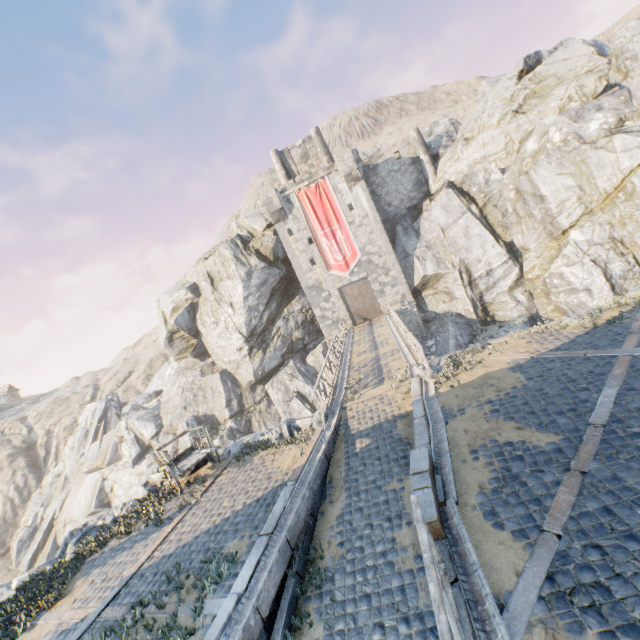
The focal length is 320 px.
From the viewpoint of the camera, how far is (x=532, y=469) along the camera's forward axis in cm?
608

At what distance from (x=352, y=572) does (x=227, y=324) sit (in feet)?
91.1

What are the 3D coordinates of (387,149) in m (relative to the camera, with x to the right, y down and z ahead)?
(6.45, -16.29, 30.58)

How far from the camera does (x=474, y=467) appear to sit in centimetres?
677

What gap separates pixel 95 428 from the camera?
3669 cm

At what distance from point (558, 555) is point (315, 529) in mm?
5529

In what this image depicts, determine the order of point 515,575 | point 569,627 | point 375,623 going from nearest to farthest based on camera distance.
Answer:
1. point 569,627
2. point 515,575
3. point 375,623

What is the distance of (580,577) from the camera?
413 cm

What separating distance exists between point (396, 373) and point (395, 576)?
749cm

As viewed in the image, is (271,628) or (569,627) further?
(271,628)

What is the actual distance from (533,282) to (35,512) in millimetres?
51677

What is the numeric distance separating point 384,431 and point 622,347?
6.94 m

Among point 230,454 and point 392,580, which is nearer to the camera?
point 392,580

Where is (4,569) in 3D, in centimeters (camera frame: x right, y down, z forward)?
(-2868, 2268, 2909)

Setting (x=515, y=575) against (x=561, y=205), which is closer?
(x=515, y=575)

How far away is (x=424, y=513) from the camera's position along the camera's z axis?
215 inches

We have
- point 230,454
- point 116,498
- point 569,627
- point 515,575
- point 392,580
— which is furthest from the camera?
point 116,498

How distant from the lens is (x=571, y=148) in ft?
66.7

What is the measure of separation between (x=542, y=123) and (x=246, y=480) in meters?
28.5

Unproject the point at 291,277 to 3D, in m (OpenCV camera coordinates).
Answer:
(-2.93, -4.37, 32.91)

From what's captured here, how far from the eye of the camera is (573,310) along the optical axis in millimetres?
20688

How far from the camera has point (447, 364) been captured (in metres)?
11.8

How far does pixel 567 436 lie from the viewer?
6.49 meters
